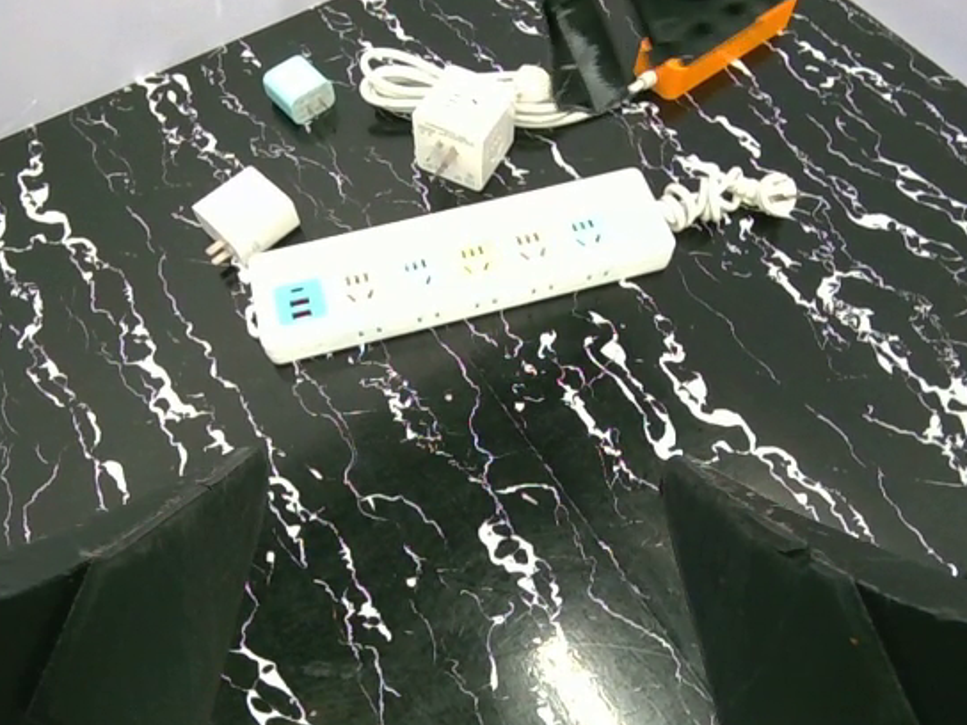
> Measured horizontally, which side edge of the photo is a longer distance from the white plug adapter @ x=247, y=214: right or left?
right
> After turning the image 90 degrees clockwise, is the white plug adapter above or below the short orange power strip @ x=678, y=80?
above
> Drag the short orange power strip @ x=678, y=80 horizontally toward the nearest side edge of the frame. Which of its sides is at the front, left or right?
right
